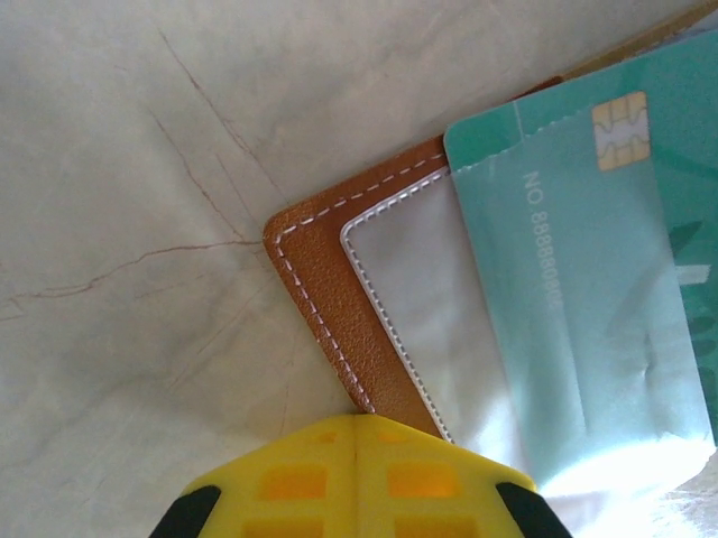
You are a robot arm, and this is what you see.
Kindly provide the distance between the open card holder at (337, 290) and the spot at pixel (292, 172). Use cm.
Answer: 2.2 cm
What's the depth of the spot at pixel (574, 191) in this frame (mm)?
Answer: 77 mm
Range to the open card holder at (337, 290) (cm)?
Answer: 7.9 cm
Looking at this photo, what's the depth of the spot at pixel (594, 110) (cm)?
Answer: 7.4 cm
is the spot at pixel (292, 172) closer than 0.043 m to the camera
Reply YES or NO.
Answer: NO
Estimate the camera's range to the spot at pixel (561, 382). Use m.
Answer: 0.092 m
